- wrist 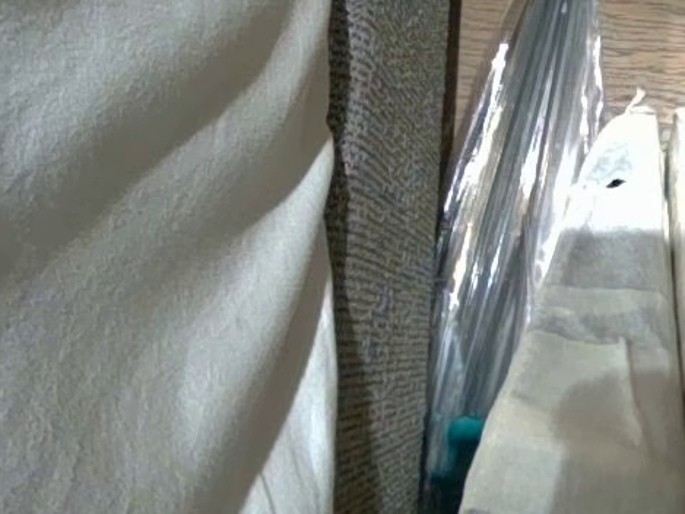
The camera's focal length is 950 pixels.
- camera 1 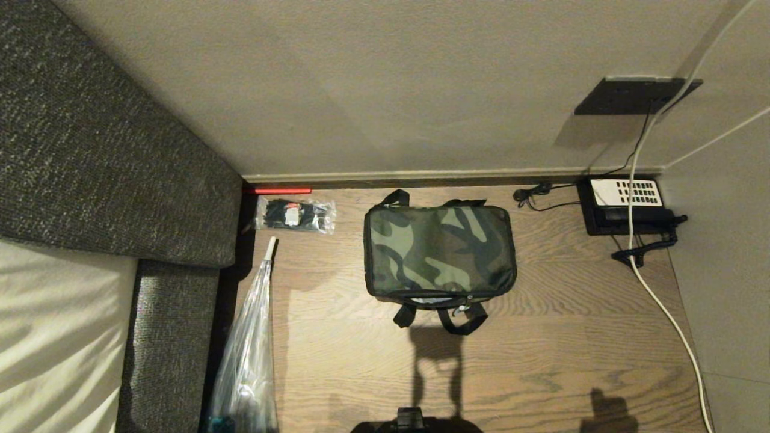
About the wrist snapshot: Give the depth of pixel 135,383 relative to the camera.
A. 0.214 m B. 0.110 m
A
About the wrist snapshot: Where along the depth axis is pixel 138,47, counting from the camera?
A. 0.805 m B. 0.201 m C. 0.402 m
B
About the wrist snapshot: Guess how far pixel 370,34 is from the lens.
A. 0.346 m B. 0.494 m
A
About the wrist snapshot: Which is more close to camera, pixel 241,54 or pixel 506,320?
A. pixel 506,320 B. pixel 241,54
B
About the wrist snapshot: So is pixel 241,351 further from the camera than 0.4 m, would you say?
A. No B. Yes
A
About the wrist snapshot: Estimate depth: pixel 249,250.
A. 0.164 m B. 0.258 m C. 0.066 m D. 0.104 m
B
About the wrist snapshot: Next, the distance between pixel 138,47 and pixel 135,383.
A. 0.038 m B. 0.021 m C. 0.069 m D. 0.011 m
C
